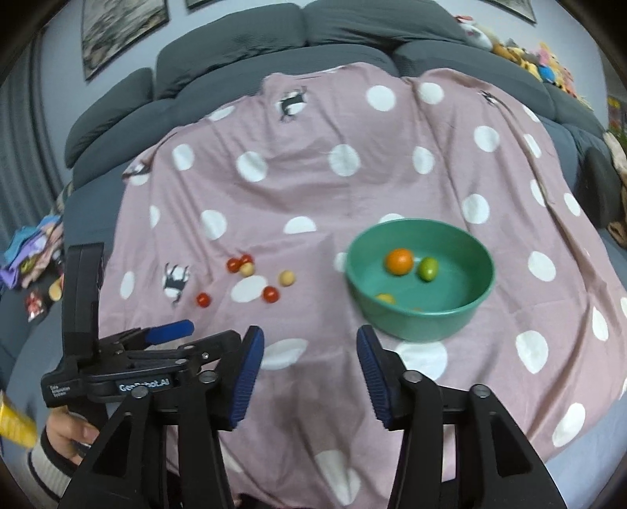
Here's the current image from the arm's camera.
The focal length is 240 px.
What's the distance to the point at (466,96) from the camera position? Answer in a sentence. The depth of the point at (466,96) is 0.397 m.
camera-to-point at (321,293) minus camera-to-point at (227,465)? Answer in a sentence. The depth of the point at (321,293) exceeds that of the point at (227,465) by 0.182 m.
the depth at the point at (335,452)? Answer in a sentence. The point at (335,452) sits 0.190 m from the camera.
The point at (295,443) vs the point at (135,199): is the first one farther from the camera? no
